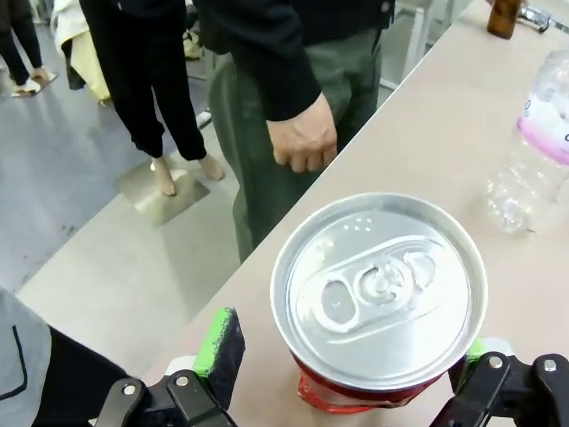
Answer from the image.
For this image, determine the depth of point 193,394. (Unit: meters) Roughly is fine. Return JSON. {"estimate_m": 0.09}
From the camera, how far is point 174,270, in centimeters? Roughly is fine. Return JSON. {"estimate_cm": 123}
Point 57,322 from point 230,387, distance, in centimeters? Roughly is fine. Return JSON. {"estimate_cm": 130}
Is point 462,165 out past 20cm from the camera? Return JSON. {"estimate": true}
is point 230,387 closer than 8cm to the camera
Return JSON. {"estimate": false}
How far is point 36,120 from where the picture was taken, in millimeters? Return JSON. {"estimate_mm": 1974}
